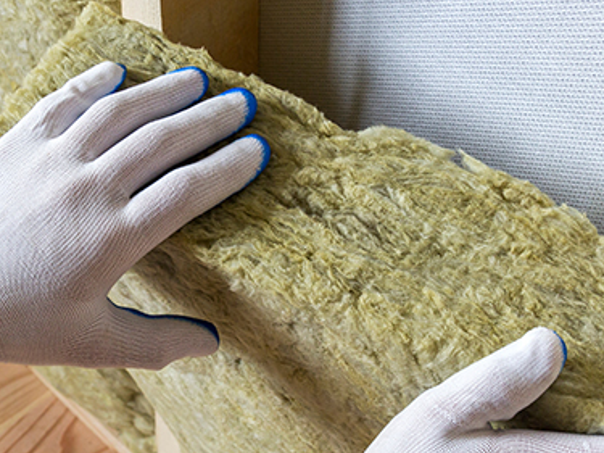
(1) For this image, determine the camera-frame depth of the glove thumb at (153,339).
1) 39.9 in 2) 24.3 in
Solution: 2) 24.3 in
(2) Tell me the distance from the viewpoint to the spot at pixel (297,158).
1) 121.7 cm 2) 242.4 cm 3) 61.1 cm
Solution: 3) 61.1 cm
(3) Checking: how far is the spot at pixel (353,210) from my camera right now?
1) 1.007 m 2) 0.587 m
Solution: 2) 0.587 m
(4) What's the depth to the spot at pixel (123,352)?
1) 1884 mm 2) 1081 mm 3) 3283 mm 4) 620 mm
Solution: 4) 620 mm
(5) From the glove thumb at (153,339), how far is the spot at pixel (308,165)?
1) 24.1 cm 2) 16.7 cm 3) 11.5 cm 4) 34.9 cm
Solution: 3) 11.5 cm
